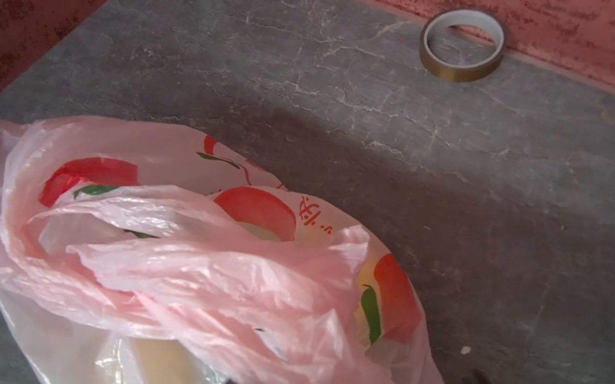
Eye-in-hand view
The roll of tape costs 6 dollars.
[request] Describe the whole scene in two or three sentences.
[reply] A thin, crumpled plastic bag printed with red, yellow and green shapes fills the lower left of the view. It rests on a dark grey surface with pale, vein-like lines, and a roll of tape lies near the top right. Reddish patterned areas border the grey surface at the top.
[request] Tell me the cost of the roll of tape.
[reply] The roll of tape costs 6 dollars.
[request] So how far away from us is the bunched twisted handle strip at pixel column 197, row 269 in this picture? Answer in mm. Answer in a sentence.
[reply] The bunched twisted handle strip at pixel column 197, row 269 sits about 108 millimeters away.
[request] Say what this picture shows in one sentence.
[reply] A pinkish plastic bag with red and green printed designs sits on a grey marbled surface, with a roll of brownish tape further back.
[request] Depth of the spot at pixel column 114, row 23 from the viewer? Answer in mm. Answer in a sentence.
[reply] The spot at pixel column 114, row 23 sits about 527 millimeters away.
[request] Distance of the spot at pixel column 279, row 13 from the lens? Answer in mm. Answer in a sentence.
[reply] It's about 451 millimeters away.
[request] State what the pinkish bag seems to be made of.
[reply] Thin, translucent plastic
